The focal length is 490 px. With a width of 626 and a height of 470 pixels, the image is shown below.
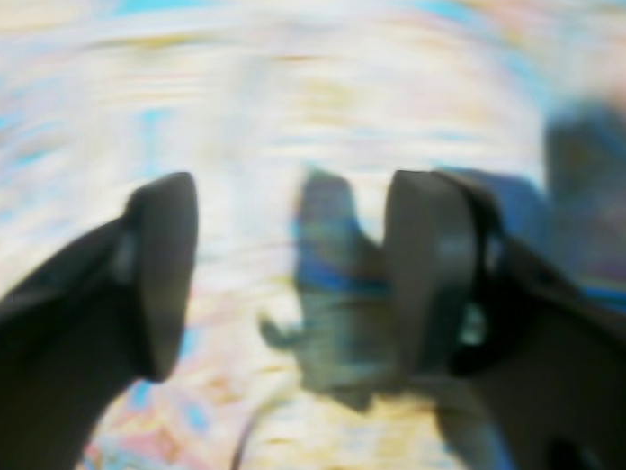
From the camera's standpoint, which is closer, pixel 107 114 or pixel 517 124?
pixel 517 124

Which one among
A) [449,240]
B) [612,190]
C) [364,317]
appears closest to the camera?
[449,240]

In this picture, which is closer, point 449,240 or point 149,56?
point 449,240

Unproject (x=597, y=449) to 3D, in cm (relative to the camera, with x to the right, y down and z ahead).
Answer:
(3.9, 3.0, 6.7)

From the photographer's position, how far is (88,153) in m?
0.206

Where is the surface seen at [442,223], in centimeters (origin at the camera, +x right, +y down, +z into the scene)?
(2.2, -0.2, 8.1)

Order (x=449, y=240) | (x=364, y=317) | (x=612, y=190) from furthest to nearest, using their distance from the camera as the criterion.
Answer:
(x=364, y=317), (x=612, y=190), (x=449, y=240)

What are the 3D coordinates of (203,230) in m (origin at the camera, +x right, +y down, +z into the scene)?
(-0.040, -0.001, 0.180)

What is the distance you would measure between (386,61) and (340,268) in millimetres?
63

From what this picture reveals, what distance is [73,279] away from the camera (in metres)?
0.078

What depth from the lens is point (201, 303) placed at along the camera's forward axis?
18.8cm

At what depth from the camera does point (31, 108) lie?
0.720ft

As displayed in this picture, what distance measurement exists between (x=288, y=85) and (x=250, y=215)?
45mm

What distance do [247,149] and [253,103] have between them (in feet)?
0.050

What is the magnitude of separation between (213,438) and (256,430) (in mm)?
25

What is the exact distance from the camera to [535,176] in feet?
0.403

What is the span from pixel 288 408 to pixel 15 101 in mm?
186

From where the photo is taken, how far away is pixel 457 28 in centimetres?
12.5

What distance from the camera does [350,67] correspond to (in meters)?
0.142

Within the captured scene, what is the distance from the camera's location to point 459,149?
0.130m

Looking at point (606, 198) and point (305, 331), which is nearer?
point (606, 198)

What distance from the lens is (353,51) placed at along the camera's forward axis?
14.1cm

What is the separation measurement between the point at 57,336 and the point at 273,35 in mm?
115
